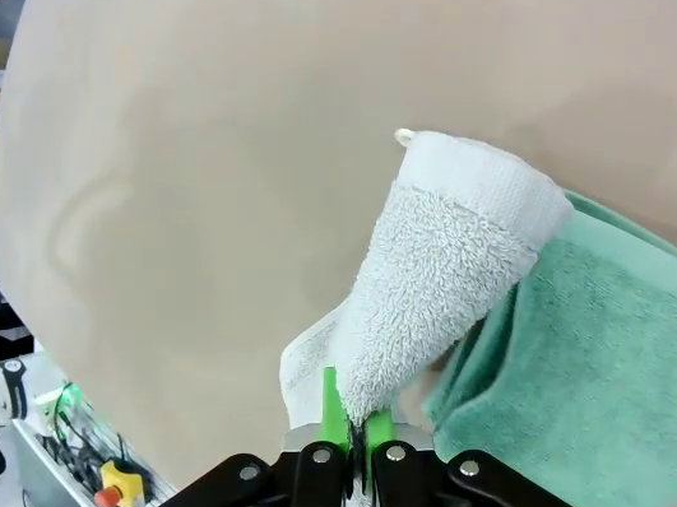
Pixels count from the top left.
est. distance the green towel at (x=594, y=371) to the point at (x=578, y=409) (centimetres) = 2.5
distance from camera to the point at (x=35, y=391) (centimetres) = 75.5
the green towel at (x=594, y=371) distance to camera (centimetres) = 22.8
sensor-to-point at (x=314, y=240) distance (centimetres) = 34.8
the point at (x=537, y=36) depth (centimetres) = 25.6
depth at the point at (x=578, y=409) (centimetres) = 23.3
